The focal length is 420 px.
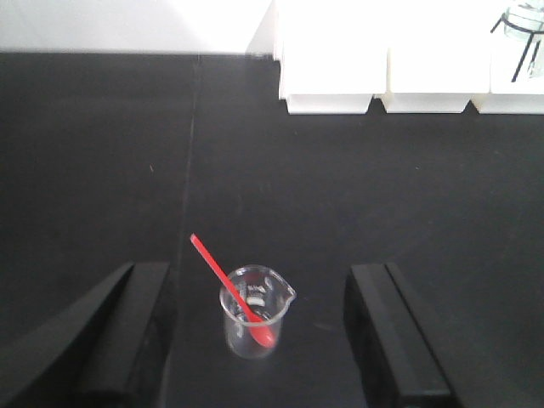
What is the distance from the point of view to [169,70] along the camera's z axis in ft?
2.490

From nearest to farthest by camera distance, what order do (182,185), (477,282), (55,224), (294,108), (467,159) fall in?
1. (477,282)
2. (55,224)
3. (182,185)
4. (467,159)
5. (294,108)

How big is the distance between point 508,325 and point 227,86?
535mm

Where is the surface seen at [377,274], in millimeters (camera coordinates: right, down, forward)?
(29, 23, 108)

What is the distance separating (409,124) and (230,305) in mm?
452

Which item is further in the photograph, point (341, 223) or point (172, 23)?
point (172, 23)

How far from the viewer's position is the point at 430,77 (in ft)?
2.120

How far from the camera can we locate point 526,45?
2.159ft

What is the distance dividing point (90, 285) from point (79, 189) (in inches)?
5.89

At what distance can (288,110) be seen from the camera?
682 millimetres

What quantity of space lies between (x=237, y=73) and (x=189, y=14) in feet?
0.456

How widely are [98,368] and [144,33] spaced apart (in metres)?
0.799

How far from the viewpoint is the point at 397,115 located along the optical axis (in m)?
0.691

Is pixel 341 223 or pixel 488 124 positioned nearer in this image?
pixel 341 223

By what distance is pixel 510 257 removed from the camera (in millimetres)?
491

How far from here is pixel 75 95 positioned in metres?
0.691

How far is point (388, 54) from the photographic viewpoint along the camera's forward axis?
25.36 inches

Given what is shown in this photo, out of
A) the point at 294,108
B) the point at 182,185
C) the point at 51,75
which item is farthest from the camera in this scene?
the point at 51,75

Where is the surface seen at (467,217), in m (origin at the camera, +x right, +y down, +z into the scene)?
(0.259, 0.039, 0.535)

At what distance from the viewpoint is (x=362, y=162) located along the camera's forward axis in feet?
1.973

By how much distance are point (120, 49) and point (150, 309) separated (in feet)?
2.635

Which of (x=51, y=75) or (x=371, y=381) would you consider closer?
(x=371, y=381)

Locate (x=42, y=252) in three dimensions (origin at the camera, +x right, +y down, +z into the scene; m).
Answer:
(-0.243, 0.074, 0.467)
